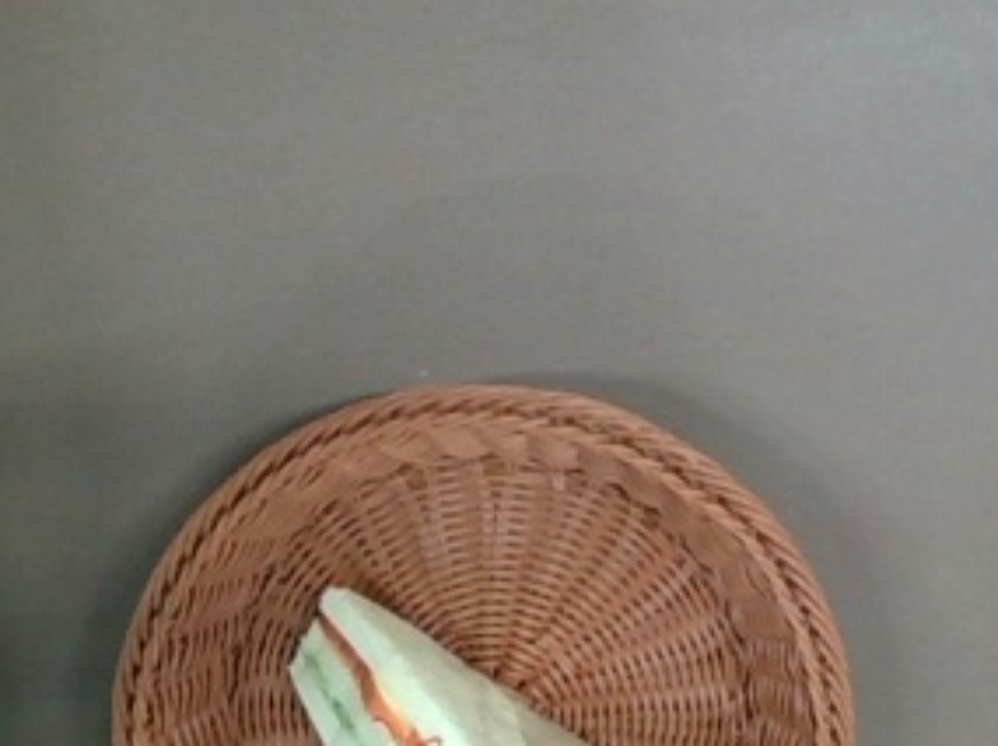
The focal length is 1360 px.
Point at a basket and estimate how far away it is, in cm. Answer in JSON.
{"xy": [551, 534], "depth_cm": 56.4}
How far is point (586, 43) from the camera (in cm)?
54.4
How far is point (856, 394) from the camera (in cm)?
57.2
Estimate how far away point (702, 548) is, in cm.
55.5
